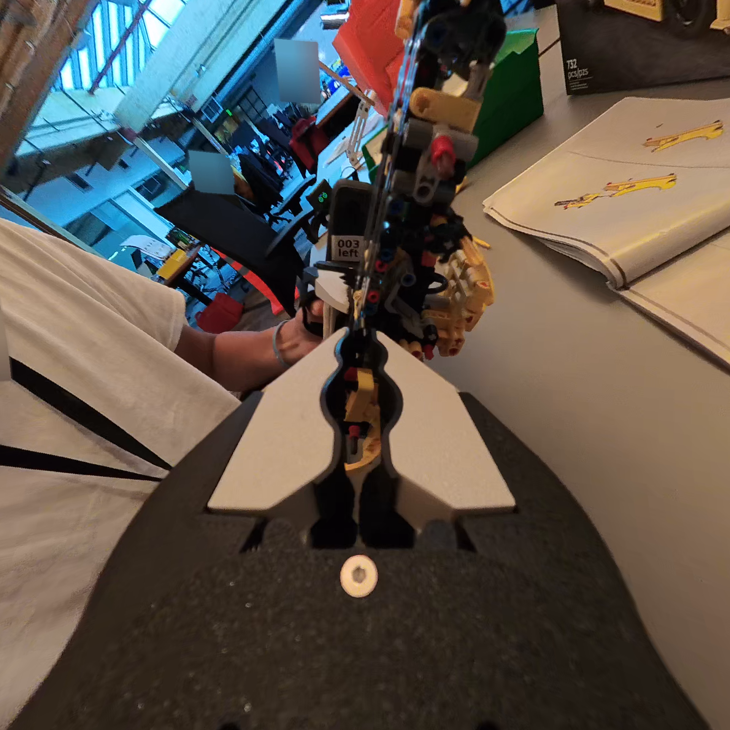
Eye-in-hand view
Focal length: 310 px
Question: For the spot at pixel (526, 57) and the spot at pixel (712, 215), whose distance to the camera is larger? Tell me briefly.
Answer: The spot at pixel (526, 57) is further.

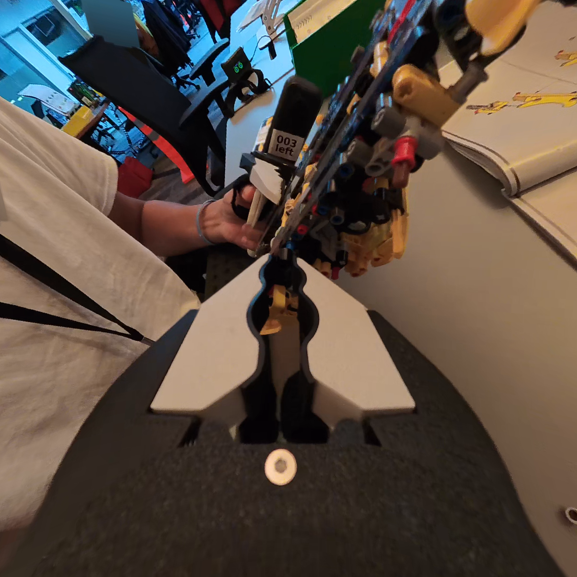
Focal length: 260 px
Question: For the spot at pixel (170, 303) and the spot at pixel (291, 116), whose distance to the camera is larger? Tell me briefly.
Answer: The spot at pixel (170, 303) is further.

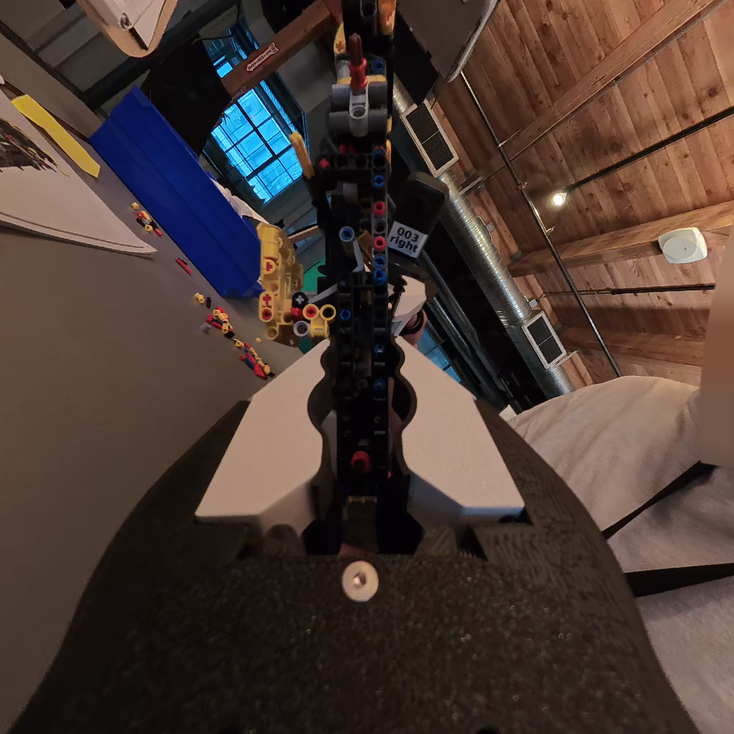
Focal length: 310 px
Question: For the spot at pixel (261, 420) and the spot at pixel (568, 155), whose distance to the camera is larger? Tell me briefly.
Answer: The spot at pixel (568, 155) is further.

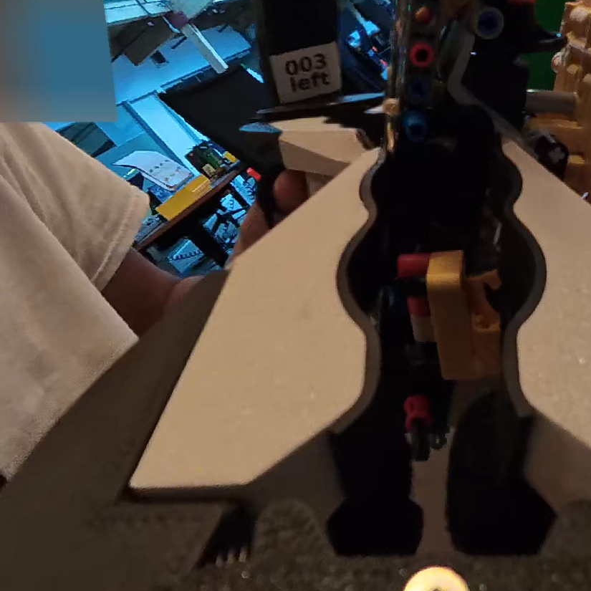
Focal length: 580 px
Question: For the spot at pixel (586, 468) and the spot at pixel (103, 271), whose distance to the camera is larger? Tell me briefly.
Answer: The spot at pixel (103, 271) is further.

